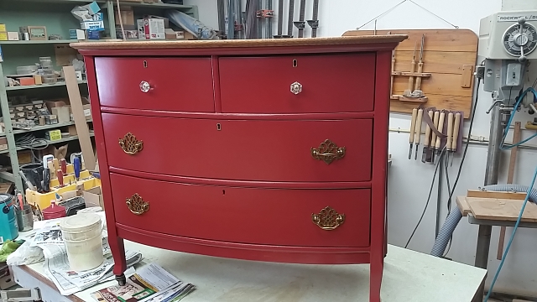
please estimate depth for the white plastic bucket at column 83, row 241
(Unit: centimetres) It's about 199.4 cm away.
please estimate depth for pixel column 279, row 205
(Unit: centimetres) It's about 176.5 cm away.
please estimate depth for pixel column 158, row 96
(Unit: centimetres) It's about 179.2 cm away.
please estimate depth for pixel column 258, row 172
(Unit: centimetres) It's about 175.8 cm away.
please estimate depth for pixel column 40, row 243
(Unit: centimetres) It's about 210.0 cm away.
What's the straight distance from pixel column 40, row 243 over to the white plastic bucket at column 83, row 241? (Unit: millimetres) Straight line: 216 mm.
